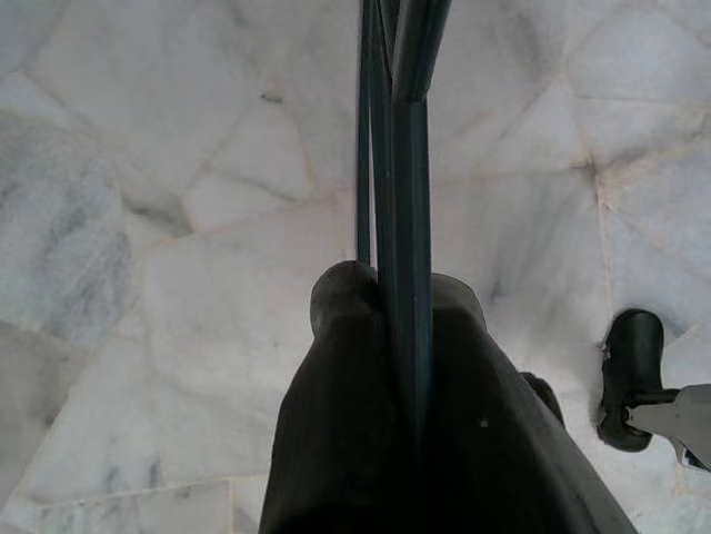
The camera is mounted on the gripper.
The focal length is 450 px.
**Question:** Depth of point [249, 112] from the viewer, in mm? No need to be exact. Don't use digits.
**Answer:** Six hundred sixty-nine millimetres.

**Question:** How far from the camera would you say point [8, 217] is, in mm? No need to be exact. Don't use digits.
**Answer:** Seven hundred thirteen millimetres.

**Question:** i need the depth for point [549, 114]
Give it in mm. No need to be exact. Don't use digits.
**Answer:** Six hundred twenty-eight millimetres.

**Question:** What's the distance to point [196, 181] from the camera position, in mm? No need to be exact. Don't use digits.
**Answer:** Six hundred eighty-two millimetres.

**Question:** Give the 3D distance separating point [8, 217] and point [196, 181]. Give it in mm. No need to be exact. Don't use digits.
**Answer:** Three hundred seventeen millimetres.

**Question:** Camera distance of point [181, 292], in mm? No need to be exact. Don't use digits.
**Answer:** Six hundred ninety-three millimetres.

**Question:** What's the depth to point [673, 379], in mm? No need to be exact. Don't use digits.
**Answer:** Six hundred thirty-six millimetres.

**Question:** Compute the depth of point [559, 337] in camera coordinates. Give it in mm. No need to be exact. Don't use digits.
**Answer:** Six hundred forty-two millimetres.

